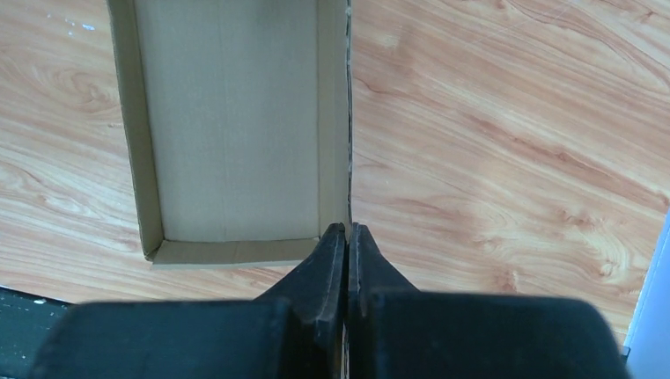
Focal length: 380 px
Question: How far into the scene is the paper box at pixel (227, 112), counting from the camera? In millimeters, please.
Answer: Roughly 304 mm from the viewpoint.

Question: Find the distance between the point at (298, 194) and the camera. In millimeters, please.
Answer: Roughly 316 mm.

Question: Is the camera closer to the point at (423, 240) than to the point at (310, 77)?
Answer: No.

Question: Depth comparison between the point at (53, 289) and the point at (209, 337): which is farther?
Answer: The point at (53, 289) is farther.

Question: Depth reading at the point at (460, 241)? In millimeters, please.
Answer: It's 357 mm away.

